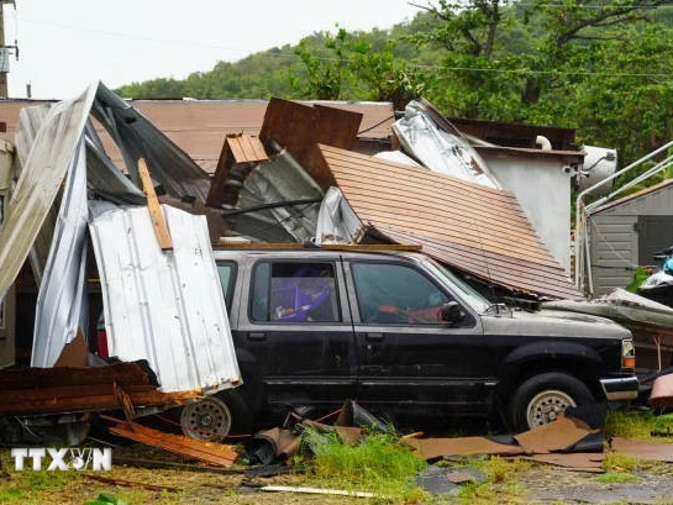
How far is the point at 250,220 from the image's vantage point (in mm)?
12364

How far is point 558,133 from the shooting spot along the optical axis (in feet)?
58.5

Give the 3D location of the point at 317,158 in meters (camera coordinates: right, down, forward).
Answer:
(-0.20, -1.01, 11.96)

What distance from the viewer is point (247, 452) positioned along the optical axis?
8732 millimetres

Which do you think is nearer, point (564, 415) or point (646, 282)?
point (564, 415)

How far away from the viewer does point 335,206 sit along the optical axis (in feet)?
37.8

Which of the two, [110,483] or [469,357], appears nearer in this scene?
[110,483]

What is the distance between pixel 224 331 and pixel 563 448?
113 inches

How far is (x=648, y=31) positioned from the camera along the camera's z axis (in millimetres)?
38323

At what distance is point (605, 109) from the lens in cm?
3844

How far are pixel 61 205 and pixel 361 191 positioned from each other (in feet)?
10.5

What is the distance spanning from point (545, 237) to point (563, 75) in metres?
20.9

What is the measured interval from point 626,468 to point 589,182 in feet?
35.1

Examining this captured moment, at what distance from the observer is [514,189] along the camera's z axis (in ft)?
52.5

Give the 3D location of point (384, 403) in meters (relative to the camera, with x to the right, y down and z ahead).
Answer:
(0.40, 1.27, 9.34)

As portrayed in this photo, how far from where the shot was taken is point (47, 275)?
9.27m

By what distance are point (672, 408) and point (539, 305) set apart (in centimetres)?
170

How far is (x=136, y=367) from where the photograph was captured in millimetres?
8283

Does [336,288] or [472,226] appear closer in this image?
[336,288]

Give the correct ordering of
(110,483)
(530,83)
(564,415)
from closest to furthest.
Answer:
(110,483) < (564,415) < (530,83)

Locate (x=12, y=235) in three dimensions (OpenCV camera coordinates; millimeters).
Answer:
(-2810, -150, 9645)

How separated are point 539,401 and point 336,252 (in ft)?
7.05

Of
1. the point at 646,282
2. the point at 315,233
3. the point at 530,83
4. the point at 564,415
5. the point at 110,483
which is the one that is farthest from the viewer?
the point at 530,83
